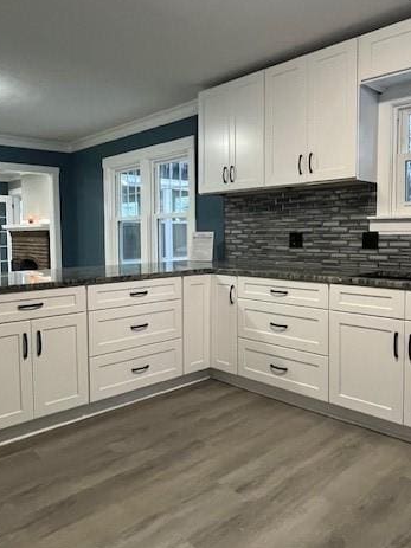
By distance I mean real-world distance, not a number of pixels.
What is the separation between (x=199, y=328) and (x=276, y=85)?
1824 mm

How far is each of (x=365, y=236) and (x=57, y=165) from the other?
4.48m

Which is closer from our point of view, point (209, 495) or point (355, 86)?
point (209, 495)

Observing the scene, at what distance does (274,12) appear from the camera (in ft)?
8.48

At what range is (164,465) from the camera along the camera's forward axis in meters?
2.26

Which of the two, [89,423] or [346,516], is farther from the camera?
[89,423]

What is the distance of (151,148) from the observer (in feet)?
16.0

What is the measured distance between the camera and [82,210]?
20.4 ft

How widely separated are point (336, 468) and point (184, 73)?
2.94 meters

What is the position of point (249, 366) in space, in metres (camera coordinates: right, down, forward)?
(0.30, 0.64, 3.23)

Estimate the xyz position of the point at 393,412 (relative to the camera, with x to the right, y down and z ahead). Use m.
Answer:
(0.99, 0.73, 2.46)

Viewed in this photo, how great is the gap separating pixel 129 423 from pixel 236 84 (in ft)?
8.27

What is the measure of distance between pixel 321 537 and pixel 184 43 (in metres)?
2.85

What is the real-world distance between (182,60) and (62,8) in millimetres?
1008

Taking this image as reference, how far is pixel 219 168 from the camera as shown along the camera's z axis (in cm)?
365

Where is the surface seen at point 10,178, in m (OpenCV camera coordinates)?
(-3.91, -1.93, 9.24)

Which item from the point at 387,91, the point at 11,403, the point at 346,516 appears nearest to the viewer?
the point at 346,516

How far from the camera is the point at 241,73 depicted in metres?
3.58

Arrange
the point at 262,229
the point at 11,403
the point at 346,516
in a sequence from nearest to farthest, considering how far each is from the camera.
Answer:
the point at 346,516 → the point at 11,403 → the point at 262,229

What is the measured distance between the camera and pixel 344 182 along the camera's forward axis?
120 inches

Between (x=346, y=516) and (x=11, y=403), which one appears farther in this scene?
(x=11, y=403)

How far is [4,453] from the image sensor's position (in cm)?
241

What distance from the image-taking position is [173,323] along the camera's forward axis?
326cm
